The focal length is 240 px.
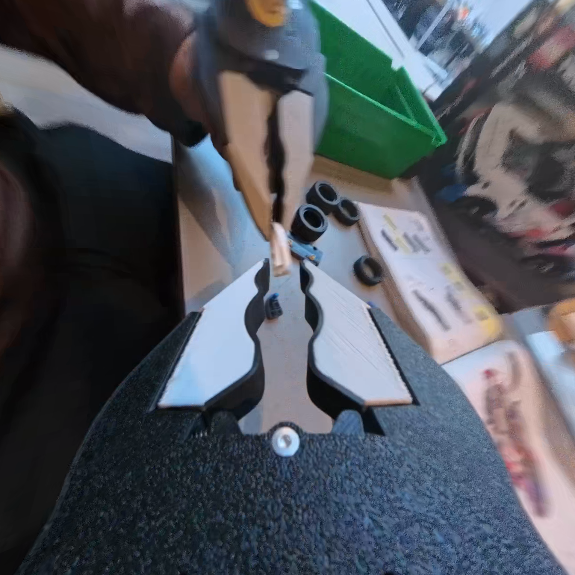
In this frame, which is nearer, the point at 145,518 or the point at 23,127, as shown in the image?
the point at 145,518

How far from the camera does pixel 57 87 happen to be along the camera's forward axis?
0.969 m

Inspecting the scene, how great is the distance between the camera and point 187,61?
0.182 m

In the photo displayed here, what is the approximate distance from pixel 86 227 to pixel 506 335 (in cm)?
67.3

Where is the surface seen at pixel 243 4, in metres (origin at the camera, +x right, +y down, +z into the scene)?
(-0.026, -0.169, 0.144)

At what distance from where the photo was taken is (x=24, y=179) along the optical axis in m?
0.221

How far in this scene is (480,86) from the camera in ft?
1.440

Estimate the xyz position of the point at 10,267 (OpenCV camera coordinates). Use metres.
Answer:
(-0.200, -0.014, 0.174)

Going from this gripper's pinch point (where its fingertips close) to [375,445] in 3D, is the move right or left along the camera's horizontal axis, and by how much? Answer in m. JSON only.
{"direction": "right", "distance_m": 0.019}

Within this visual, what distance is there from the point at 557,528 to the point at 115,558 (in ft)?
1.660

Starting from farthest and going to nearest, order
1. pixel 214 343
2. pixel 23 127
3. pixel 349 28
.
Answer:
pixel 349 28 → pixel 23 127 → pixel 214 343

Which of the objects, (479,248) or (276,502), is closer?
(276,502)

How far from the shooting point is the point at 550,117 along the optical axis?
0.363 metres

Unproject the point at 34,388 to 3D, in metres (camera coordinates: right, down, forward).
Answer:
(-0.218, 0.087, 0.207)

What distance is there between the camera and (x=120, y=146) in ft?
1.176

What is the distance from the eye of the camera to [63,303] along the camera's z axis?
24.0cm

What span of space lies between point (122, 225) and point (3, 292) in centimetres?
15.3

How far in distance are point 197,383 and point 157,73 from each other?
0.820 feet

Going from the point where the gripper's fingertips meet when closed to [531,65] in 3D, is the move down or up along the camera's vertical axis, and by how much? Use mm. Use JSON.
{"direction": "up", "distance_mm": 337}

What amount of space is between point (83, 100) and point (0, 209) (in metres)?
1.276

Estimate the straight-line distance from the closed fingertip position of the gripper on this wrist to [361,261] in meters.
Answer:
0.190

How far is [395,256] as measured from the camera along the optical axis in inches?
13.92

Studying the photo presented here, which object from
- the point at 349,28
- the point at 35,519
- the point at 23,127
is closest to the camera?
the point at 35,519

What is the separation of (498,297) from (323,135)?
15.63 inches

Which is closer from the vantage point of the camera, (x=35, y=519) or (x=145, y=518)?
(x=145, y=518)

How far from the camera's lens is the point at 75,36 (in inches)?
7.93

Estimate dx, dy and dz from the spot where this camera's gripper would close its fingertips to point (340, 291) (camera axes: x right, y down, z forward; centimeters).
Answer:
(2.4, 1.6, -4.5)
